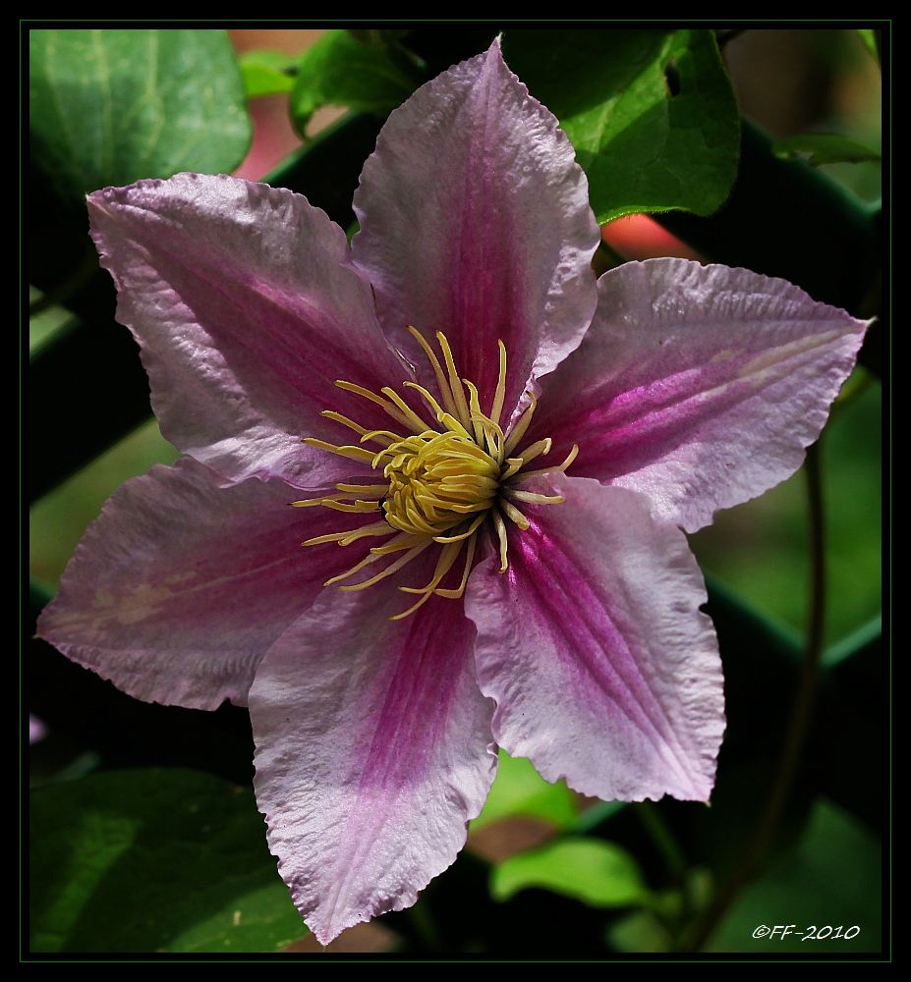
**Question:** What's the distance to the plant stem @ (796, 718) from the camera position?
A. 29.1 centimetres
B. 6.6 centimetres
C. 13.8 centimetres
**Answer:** A. 29.1 centimetres

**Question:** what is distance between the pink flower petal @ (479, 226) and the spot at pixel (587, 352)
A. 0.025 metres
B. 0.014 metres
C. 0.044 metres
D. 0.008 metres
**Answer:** A. 0.025 metres

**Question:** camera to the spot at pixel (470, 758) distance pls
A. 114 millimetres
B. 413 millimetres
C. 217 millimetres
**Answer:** C. 217 millimetres

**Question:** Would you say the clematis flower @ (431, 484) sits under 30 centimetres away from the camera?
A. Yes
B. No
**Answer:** A. Yes

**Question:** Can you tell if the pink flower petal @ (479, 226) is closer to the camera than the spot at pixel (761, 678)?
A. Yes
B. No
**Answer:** A. Yes

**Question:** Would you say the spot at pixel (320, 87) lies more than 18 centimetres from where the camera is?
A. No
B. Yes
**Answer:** B. Yes

